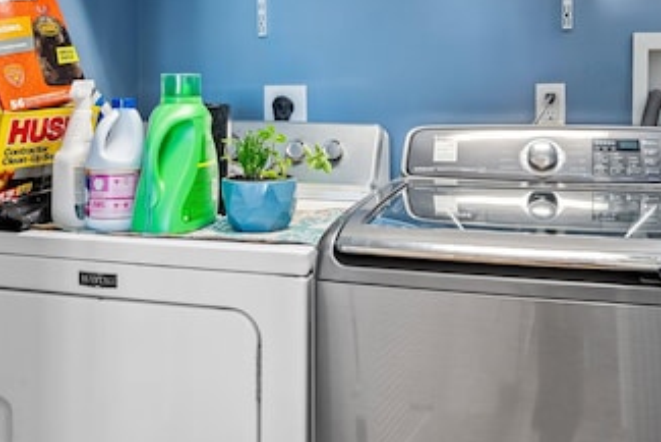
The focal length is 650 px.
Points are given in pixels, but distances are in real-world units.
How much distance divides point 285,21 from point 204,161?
851 millimetres

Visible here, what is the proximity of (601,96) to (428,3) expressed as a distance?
1.94ft

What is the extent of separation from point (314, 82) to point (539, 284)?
1.20m

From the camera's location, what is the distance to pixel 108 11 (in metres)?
2.07

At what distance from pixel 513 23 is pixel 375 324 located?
3.81 feet

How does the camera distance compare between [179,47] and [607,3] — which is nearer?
[607,3]

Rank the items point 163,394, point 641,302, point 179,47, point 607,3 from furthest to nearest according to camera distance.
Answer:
1. point 179,47
2. point 607,3
3. point 163,394
4. point 641,302

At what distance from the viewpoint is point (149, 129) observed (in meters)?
1.36

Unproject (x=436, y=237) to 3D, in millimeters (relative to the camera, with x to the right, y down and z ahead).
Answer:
(191, 26, 1177)

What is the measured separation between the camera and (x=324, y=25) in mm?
2051

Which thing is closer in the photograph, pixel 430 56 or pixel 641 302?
pixel 641 302

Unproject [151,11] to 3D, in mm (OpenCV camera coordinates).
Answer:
(-621, -730, 2212)

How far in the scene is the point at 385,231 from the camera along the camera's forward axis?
122 cm

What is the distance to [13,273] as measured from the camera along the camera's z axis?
4.49ft

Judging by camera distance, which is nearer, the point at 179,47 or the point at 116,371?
the point at 116,371

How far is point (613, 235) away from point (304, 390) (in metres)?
0.62

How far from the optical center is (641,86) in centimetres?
180

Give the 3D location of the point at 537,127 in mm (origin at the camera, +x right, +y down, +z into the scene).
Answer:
(552, -250, 1691)

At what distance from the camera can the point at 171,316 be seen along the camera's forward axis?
128 centimetres

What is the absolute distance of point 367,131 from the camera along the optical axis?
6.24ft

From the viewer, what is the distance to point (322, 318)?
3.97 feet

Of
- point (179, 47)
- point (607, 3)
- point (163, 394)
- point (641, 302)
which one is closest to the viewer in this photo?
point (641, 302)

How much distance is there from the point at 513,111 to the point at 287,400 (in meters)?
1.15
